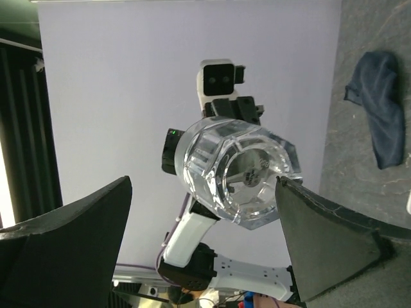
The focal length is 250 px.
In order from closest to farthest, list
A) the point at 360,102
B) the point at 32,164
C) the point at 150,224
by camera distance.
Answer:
the point at 360,102 → the point at 150,224 → the point at 32,164

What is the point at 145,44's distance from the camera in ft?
2.598

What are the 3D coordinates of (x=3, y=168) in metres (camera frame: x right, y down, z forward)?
(-1.541, 0.104, 1.894)

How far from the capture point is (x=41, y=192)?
2283mm

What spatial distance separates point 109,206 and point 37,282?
0.161ft

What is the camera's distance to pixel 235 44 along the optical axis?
778mm

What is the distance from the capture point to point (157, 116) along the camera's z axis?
84.6 centimetres

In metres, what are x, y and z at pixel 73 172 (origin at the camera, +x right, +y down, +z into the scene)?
(-0.483, 0.064, 0.913)

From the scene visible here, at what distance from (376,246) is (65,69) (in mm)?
962

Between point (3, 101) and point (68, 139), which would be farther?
point (3, 101)

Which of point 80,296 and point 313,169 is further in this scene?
point 313,169

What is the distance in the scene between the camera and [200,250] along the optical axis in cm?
57.6

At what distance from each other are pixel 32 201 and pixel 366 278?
104.72 inches

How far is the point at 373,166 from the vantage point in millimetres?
513

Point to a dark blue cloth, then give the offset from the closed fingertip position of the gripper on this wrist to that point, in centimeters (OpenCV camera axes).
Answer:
[378,106], offset (32.3, -10.7, 30.9)

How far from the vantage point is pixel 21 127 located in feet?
6.730

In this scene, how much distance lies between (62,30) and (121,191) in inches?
34.76

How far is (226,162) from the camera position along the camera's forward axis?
15.3 cm
